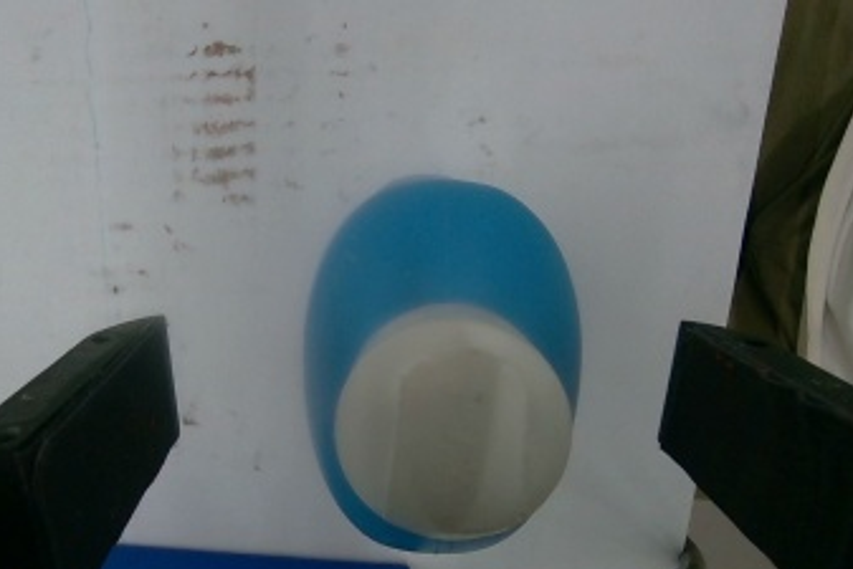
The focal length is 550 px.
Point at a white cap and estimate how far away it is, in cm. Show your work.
Pixel: (451, 443)
Edge pixels: (355, 360), (551, 490)
Size in the image = sqrt((551 - 355)^2 + (490 - 360)^2) = 235 px
True size ≈ 3.1 cm
Depth = focal length * true size / size in the image = 550 * 3.1 / 235 = 7.3 cm
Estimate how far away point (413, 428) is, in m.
0.071
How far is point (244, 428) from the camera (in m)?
0.276
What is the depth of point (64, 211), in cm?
25.9
